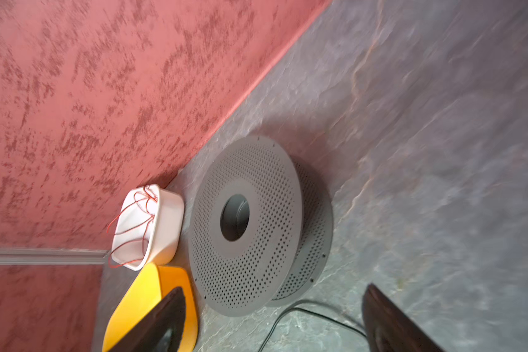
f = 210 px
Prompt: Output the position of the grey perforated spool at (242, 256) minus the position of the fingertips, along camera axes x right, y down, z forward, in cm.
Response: -3.1, 2.9, 13.9

